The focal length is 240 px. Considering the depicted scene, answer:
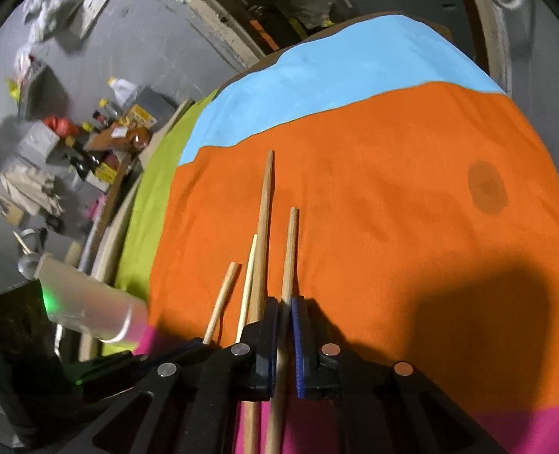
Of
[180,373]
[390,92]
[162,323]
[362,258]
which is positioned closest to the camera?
[180,373]

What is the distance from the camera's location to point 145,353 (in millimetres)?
181

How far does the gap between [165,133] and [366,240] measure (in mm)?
613

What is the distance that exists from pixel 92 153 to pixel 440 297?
0.922m

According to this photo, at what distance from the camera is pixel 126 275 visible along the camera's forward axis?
0.284 m

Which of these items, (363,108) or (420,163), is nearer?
(420,163)

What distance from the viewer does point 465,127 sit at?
0.100m

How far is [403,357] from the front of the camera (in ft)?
0.258

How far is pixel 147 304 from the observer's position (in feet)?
0.726

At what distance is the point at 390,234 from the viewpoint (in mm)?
109

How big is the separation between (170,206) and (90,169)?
2.208ft

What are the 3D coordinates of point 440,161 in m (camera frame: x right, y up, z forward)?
(0.089, 0.038, 0.106)

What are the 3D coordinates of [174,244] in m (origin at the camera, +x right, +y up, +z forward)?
(-0.105, -0.016, 0.219)

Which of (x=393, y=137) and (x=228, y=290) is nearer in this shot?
(x=393, y=137)

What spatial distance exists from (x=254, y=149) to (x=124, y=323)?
21.8 cm

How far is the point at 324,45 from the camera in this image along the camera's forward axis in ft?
0.736

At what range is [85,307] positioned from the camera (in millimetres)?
160

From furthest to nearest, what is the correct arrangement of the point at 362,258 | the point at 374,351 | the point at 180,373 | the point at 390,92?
1. the point at 390,92
2. the point at 362,258
3. the point at 374,351
4. the point at 180,373

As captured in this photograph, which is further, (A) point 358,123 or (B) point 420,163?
(A) point 358,123

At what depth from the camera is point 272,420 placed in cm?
8.7

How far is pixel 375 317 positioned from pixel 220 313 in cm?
10.1

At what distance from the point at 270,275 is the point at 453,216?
4.26 inches

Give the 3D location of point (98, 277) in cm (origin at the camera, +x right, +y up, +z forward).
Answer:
(-36.8, -9.6, 36.9)
